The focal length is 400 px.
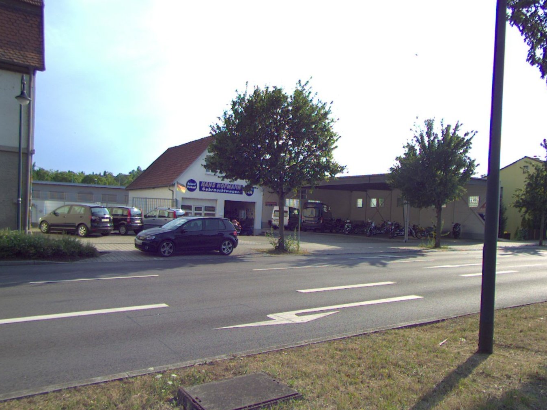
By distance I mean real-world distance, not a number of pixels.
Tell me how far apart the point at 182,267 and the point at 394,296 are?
243 inches

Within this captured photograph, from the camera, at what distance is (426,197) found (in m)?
25.6

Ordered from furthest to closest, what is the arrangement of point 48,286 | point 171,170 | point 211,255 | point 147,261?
1. point 171,170
2. point 211,255
3. point 147,261
4. point 48,286

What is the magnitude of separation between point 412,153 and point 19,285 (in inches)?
837

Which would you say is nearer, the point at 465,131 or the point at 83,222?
the point at 83,222

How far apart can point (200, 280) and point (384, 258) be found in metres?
8.80

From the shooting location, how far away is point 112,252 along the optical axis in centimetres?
1393

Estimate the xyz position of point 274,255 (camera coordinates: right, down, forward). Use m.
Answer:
(0.01, 1.92, 15.80)

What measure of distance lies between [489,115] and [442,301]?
3.95 m

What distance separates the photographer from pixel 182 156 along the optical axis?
32.5 meters

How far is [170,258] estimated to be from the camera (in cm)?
1377

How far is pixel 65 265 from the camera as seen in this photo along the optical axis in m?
11.2

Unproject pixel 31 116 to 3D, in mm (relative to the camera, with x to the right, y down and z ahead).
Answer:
(-9312, -3294, 14765)

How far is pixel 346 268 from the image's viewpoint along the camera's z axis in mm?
12465

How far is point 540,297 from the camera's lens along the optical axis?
7.76 meters

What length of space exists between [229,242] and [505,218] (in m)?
45.6

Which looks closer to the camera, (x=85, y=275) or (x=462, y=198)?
(x=85, y=275)

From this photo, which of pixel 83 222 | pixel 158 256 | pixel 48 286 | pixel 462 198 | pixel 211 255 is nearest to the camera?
pixel 48 286

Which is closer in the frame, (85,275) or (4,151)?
(85,275)

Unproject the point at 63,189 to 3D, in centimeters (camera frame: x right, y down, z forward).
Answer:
(-2605, -193, 4757)

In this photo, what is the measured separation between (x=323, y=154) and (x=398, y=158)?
735 centimetres

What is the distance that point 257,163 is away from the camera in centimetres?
1858

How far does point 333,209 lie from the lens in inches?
2049
